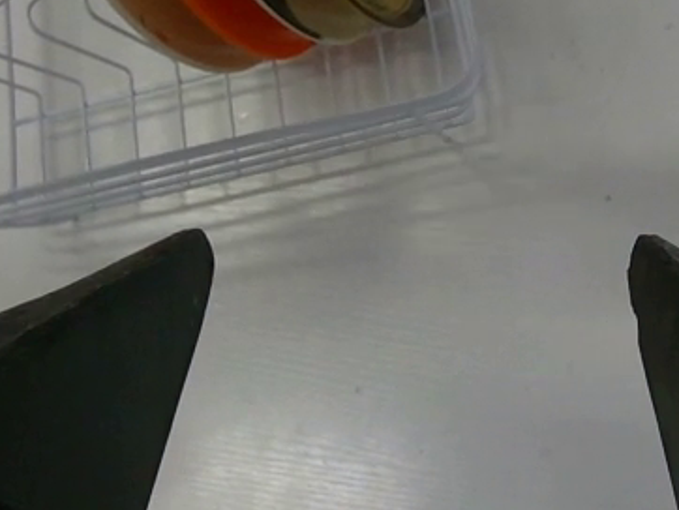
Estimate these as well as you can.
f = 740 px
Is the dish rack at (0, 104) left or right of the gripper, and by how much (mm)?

276mm to the left.

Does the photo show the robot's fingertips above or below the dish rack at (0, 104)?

Below.

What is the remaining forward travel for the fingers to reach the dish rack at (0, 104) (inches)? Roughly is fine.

9in.

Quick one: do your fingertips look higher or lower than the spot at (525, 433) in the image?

Higher.

